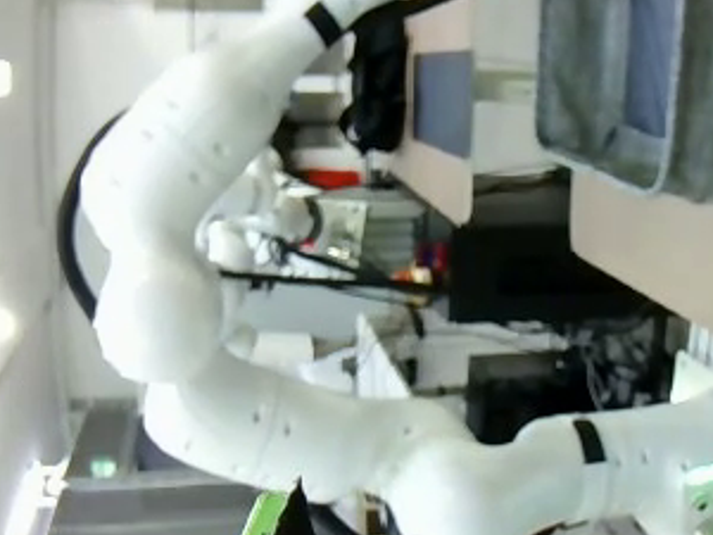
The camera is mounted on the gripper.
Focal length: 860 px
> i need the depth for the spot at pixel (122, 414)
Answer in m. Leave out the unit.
5.62
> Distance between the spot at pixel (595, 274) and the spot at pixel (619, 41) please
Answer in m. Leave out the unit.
1.24
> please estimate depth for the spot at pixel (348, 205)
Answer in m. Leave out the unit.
2.35
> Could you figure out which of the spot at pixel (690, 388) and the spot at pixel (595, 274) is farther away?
spot at pixel (595, 274)
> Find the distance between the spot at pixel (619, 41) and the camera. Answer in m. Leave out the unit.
0.84
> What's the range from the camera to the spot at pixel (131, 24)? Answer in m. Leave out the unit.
6.03
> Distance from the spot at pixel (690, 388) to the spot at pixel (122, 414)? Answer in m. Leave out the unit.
5.10
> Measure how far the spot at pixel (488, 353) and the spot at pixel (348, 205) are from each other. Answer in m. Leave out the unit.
0.96
